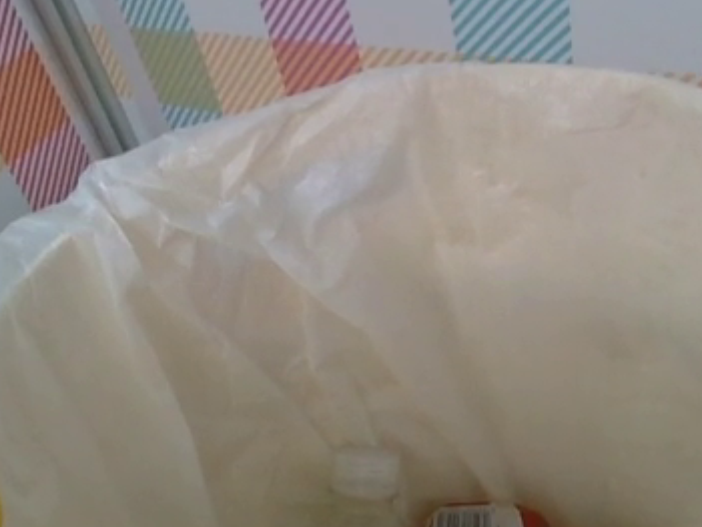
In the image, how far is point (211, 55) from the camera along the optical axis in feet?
2.320

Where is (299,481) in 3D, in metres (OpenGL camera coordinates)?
(-0.023, -0.100, -0.376)

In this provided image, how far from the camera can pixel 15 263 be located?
0.817 feet

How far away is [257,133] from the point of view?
0.939ft

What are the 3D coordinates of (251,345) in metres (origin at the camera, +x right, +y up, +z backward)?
(-0.039, -0.032, -0.320)

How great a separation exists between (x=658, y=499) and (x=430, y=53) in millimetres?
348

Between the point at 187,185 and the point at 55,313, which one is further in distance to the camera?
the point at 187,185

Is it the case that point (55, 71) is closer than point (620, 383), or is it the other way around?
point (620, 383)

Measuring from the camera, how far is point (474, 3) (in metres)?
0.528

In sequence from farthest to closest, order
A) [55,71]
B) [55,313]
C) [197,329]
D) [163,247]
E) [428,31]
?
1. [55,71]
2. [428,31]
3. [197,329]
4. [163,247]
5. [55,313]

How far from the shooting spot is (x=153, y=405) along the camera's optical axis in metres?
0.288

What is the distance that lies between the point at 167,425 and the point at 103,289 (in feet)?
0.200

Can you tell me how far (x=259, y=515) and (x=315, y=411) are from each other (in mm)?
51

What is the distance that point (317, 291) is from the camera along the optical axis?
1.051 feet

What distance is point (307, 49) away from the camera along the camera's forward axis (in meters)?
0.641

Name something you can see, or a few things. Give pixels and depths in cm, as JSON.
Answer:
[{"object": "bin", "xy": [544, 267], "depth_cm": 32.5}]

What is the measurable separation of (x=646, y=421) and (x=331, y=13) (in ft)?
1.289

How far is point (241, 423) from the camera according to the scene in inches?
13.31
